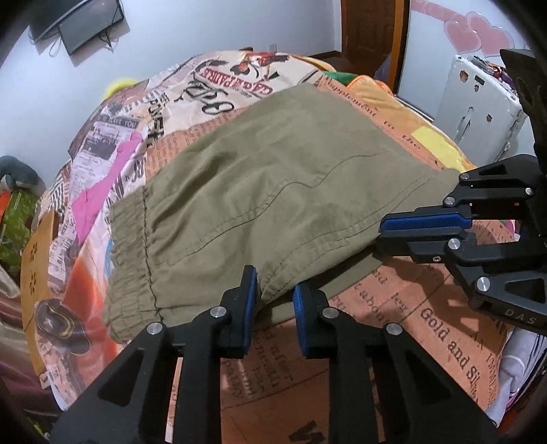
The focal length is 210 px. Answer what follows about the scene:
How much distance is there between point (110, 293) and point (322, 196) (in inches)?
7.38

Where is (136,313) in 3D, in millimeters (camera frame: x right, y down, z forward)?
(-94, 63, 109)

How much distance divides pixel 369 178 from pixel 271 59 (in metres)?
0.447

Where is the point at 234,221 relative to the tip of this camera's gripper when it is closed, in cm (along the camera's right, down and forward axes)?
(-2.9, -3.4, 1.9)

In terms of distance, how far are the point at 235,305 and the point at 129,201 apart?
0.607ft

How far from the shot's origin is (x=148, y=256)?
138 millimetres

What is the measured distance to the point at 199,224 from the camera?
5.97 inches

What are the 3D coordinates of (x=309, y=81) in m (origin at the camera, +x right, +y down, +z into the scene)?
(0.075, -0.301, 0.379)

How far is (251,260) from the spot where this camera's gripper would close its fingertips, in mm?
17

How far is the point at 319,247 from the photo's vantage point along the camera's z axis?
0.125m

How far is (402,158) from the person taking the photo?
205mm

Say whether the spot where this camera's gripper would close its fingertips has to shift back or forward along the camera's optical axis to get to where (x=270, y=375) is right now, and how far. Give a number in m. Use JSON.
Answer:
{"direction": "back", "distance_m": 0.036}

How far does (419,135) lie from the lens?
28.7 cm

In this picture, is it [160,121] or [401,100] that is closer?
[160,121]

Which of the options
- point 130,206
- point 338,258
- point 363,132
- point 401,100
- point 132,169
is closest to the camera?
point 338,258

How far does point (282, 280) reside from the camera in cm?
11.7

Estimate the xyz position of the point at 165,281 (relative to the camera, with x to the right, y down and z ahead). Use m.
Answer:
(-0.073, 0.042, 0.123)

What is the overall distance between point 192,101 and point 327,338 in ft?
1.448

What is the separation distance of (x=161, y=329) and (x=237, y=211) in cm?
10.6

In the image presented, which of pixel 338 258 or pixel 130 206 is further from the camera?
pixel 130 206

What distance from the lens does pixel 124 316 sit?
0.350 feet

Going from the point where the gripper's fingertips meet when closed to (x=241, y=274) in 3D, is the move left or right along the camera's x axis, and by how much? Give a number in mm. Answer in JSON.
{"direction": "left", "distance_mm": 21}

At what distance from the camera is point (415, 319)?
0.096 meters

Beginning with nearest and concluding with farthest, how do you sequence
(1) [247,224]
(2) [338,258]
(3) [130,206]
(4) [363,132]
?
(2) [338,258]
(1) [247,224]
(3) [130,206]
(4) [363,132]

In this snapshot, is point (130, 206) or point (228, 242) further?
point (130, 206)

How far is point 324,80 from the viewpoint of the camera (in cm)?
37.4

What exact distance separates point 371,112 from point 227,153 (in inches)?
10.80
